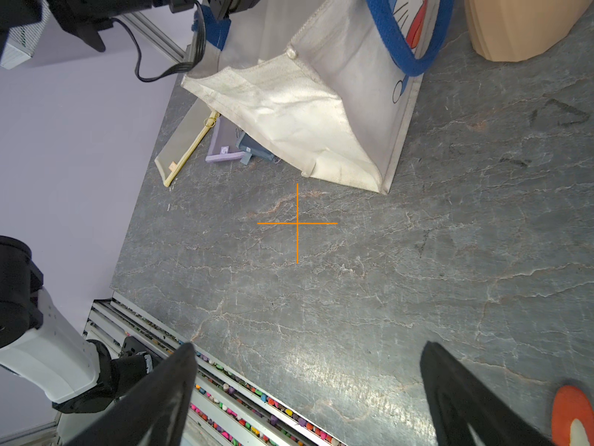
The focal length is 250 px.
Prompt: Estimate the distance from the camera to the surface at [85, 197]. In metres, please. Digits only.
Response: 0.656

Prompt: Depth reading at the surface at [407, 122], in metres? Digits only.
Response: 0.352

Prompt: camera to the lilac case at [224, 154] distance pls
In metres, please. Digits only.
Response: 0.541

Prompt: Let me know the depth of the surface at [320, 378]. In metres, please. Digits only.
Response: 0.346

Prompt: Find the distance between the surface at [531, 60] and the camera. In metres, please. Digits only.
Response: 0.290

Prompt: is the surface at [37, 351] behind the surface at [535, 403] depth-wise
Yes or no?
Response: yes

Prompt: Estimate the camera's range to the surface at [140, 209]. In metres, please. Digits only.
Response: 0.699

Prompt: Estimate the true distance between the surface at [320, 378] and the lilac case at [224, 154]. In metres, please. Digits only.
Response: 0.431

